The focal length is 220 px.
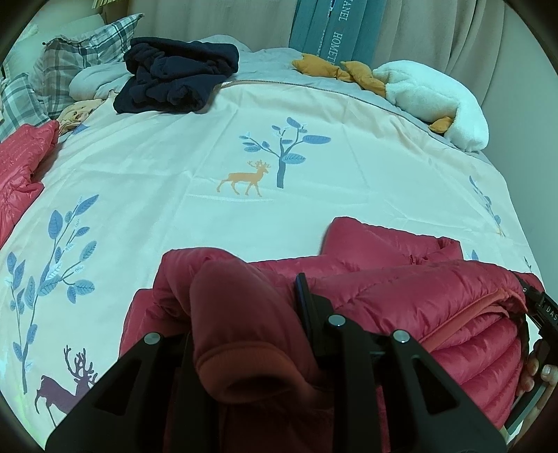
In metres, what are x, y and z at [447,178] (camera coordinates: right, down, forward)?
(0.419, -0.118, 0.395)

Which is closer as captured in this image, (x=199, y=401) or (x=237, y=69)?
(x=199, y=401)

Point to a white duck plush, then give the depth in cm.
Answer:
[436,101], 44.5 cm

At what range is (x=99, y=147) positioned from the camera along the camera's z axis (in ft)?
0.910

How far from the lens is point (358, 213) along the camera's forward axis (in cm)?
26.3

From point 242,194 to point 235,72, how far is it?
402mm

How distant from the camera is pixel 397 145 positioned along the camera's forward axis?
0.432m

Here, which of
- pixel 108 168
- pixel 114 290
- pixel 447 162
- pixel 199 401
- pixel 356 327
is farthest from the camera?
pixel 447 162

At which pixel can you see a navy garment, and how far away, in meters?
[174, 80], 0.333 meters

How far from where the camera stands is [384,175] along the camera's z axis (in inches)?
13.35

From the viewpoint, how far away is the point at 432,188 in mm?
352

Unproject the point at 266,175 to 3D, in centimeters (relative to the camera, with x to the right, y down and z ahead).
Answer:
(-1.3, -6.8, 28.2)

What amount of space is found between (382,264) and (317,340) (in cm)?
13.8

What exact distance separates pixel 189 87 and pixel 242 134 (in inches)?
6.26

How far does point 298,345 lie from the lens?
0.068 m

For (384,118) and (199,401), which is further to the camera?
(384,118)

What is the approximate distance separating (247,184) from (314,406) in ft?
0.803

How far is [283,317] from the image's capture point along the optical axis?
0.077 metres

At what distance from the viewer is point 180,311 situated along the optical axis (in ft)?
0.314
